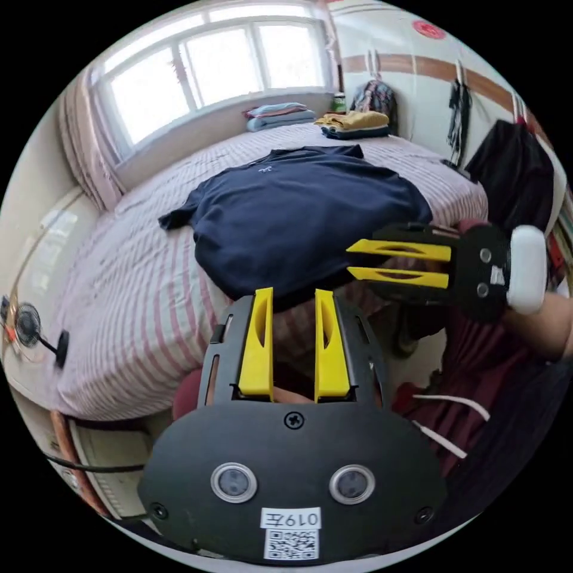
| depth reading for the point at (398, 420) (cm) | 4.2 |
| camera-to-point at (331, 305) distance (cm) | 10.5 |
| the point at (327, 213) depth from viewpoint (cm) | 24.5 |
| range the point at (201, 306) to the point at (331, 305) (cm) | 18.7 |
